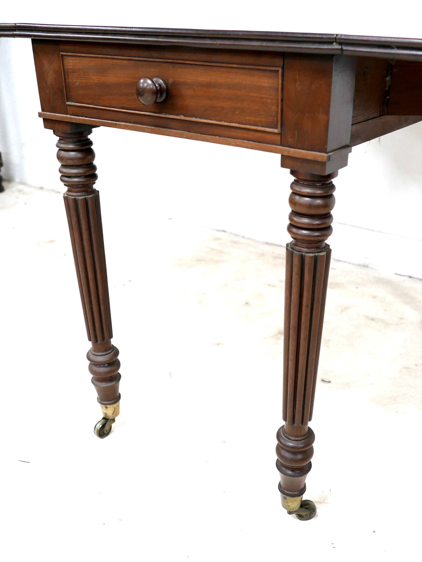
1. Which of these two is further from the camera: the drawer, pixel (201, 406)?
Pixel (201, 406).
2. How distant is the brass caster cup at (298, 506) from the tapered leg at (304, 331)? A rough figure will do. Spell it out.
One foot.
3. Quick check: how far is pixel (389, 99) from the drawer at (184, 89)? A rough figure will do. Spell it out.
One foot.
4. What's the extra depth of pixel (12, 366) beyond the tapered leg at (304, 331)? A rough figure will do. Spell it out.
Two feet.
5. the depth at pixel (202, 410)? A rough figure will do. Spell it out.
Six feet.
